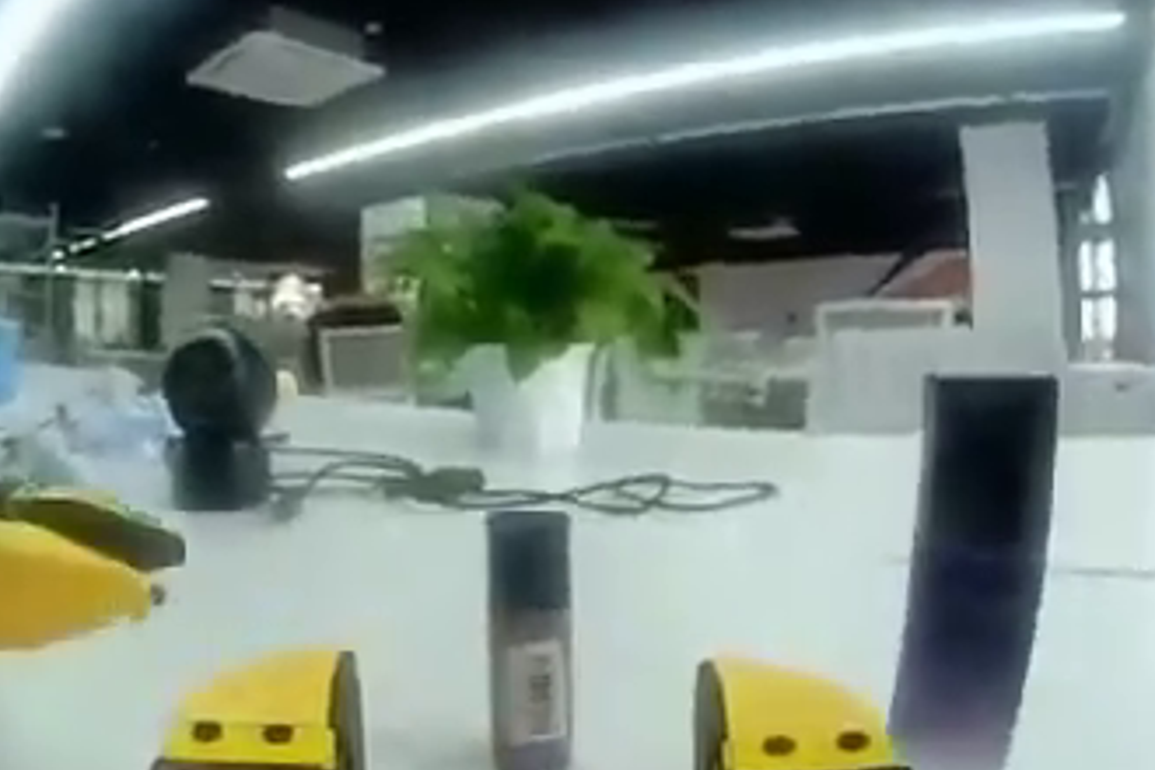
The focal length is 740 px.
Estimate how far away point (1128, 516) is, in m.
0.398
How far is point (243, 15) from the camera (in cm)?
337.5
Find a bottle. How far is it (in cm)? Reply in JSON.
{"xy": [533, 645], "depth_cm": 19.0}
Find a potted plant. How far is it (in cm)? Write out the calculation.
Position in the image: (526, 285)
Endpoints: (455, 366), (630, 238)
Span in the image = √((630 - 455)² + (366 - 238)²) = 217 px
Actual span ≈ 25.9 cm
Depth = focal length × actual span / span in the image = 740 × 25.9 / 217 = 88.3 cm
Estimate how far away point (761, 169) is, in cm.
494.2
